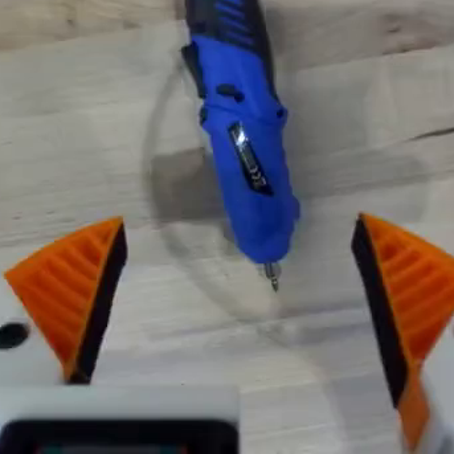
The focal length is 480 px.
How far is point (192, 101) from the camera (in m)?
0.34
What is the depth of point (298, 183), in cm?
34.8
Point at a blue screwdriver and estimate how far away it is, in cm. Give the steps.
Position in the image: (228, 56)
Opposite edges: (210, 137), (286, 119)
Span in pixels = sqrt((286 - 210)^2 + (137 - 119)^2) = 78 px
Physical span: about 5.0 cm
Depth = focal length * physical span / span in pixels = 480 * 5.0 / 78 = 30.8 cm
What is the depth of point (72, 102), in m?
0.34
